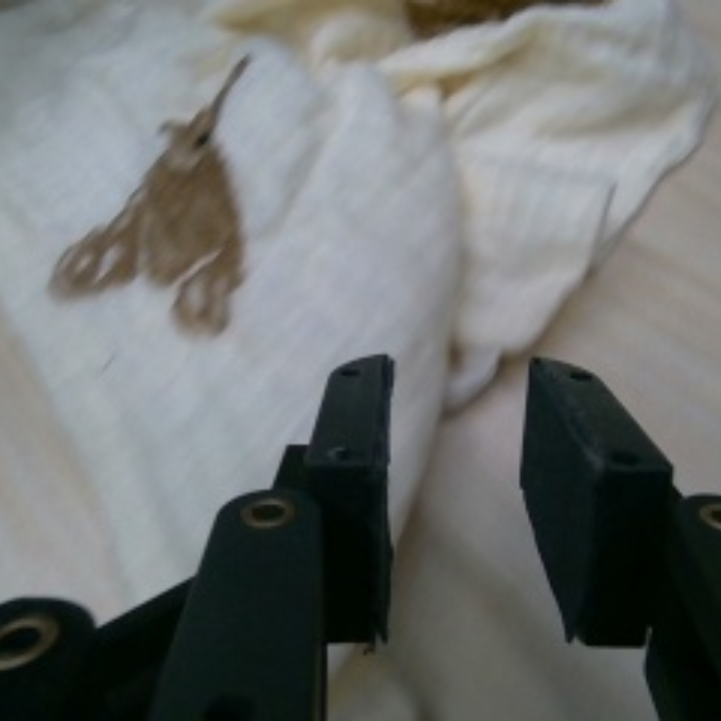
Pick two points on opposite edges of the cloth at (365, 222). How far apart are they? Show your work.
True span ≈ 20.3 cm
Opposite edges: (12, 320), (698, 130)
Span in the image = sqrt((698 - 12)^2 + (320 - 130)^2) = 712 px
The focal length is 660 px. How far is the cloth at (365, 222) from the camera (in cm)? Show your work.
Distance from the camera = focal length * true span / span in the image = 660 * 20.3 / 712 = 18.8 cm
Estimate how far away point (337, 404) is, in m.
0.085
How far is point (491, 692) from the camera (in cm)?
12.3
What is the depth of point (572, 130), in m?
0.197
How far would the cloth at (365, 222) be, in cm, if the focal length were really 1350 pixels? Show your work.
Distance from the camera = focal length * true span / span in the image = 1350 * 20.3 / 712 = 38.5 cm
